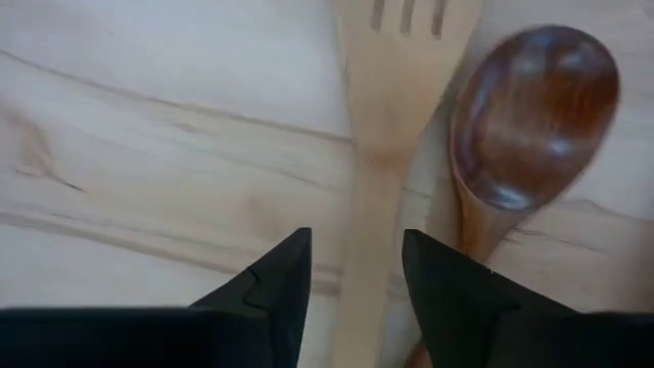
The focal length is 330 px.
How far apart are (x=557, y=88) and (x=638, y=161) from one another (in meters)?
0.06

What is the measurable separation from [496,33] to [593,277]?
0.12 m

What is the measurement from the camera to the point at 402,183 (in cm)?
14.7

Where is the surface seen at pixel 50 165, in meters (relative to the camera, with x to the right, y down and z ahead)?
(-0.133, -0.010, 0.158)

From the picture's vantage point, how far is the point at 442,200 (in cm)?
14.7

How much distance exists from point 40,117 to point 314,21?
0.448 feet

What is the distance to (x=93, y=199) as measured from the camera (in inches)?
6.23

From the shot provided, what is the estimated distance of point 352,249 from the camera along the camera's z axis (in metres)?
0.15

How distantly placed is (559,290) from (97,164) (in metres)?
0.22

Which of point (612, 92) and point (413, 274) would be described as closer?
point (413, 274)

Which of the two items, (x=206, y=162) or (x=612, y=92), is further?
(x=206, y=162)

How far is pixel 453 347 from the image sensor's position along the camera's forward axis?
69 millimetres

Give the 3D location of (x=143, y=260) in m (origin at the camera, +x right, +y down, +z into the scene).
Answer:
(-0.089, 0.036, 0.160)

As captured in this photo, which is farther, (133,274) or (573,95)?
(133,274)

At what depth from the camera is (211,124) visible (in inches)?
5.93

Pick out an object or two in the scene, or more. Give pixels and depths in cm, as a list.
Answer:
- dark wooden spoon (531,112): 12.2 cm
- slotted wooden spatula (393,92): 14.2 cm

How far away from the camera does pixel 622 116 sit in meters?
0.14

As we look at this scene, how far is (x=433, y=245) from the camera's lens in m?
0.08
